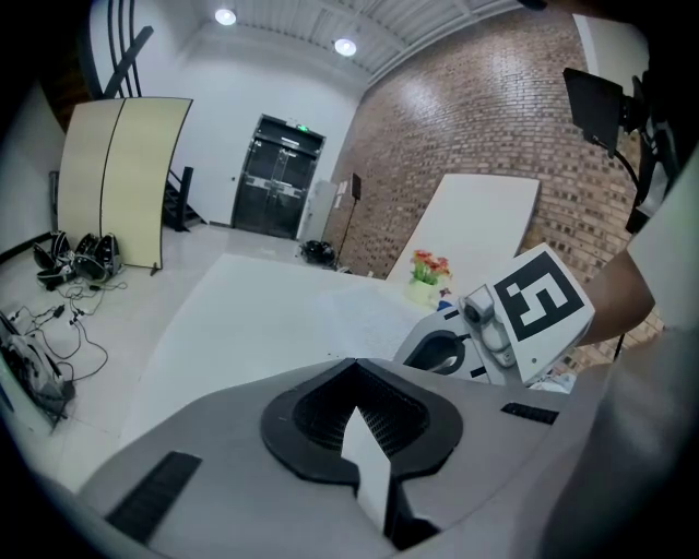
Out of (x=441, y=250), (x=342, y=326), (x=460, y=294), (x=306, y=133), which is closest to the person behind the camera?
(x=342, y=326)

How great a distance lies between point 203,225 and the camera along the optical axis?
3.337 metres

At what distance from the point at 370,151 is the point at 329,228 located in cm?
198.8

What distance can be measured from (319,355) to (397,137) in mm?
3154

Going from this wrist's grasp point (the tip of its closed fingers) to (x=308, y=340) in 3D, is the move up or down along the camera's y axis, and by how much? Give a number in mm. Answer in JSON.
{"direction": "down", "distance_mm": 45}

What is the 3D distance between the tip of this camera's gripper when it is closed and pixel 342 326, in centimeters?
20.1

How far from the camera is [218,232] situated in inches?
131.05

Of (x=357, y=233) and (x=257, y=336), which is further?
(x=357, y=233)

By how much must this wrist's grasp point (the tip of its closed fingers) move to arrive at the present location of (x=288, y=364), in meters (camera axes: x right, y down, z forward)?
(-0.090, 0.058, 0.079)

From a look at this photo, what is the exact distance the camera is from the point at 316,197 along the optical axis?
152.68 inches

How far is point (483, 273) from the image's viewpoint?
0.913 metres

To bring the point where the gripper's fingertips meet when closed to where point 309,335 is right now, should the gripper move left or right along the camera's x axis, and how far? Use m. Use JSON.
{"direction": "left", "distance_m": 0.078}

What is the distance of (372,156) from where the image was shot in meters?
2.698

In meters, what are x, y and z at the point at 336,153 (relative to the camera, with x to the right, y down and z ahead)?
(-0.492, -3.783, 4.347)

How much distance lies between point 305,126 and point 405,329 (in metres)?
5.655

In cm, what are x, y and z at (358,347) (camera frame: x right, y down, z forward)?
(1.0, 11.8, 26.3)

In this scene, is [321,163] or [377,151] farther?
[321,163]

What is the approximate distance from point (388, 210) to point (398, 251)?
67.2cm

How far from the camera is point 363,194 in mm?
2810

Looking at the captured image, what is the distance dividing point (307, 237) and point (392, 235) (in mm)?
2767

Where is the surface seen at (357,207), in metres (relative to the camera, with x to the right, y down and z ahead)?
(0.086, -1.282, 2.926)

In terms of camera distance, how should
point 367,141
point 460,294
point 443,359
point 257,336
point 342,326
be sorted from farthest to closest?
point 367,141, point 460,294, point 342,326, point 257,336, point 443,359

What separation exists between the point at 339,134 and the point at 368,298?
5.709 m

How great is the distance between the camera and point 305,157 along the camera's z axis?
4.072 m

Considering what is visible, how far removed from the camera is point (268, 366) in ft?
0.573

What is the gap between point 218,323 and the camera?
0.646 ft

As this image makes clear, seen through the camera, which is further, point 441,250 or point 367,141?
point 367,141
